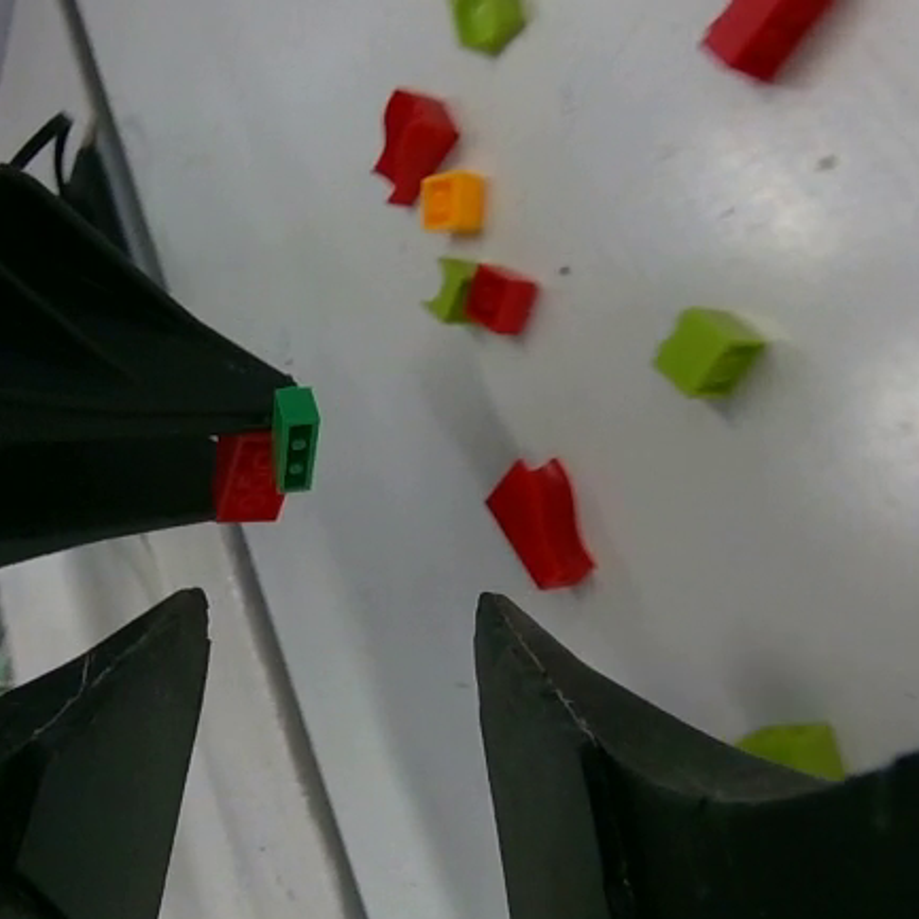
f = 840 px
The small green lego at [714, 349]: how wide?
1.9cm
